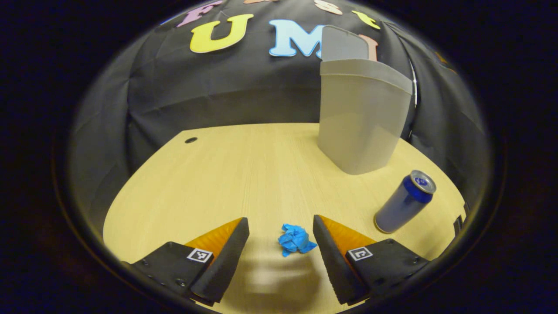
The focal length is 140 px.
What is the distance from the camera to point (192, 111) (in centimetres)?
60.6

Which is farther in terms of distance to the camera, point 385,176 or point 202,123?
point 202,123

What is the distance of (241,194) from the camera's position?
10.27 inches

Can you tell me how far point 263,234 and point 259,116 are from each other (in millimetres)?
629

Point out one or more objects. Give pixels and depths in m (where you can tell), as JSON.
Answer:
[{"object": "small blue crumpled paper", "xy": [295, 239]}, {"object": "blue pop can", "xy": [405, 201]}, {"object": "wooden desktop", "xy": [244, 174], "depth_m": 0.316}, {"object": "grey bin", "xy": [362, 115], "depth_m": 0.235}]

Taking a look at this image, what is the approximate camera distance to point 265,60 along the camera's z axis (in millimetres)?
499

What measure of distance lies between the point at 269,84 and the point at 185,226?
27.25 inches

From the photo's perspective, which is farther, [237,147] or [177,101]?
[177,101]

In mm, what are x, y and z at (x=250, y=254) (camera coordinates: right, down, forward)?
(-38, 149, 155)

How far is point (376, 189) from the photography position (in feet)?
0.851

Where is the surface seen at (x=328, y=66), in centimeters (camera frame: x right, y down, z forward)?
(14.0, -29.7, 27.9)

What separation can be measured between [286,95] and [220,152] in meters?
0.460

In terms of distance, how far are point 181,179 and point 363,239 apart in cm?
38.1

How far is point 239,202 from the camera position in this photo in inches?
9.61

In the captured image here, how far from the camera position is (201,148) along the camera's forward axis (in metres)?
0.441

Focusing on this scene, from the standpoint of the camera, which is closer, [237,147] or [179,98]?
[237,147]

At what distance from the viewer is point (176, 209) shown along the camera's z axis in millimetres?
212

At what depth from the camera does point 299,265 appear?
0.456ft
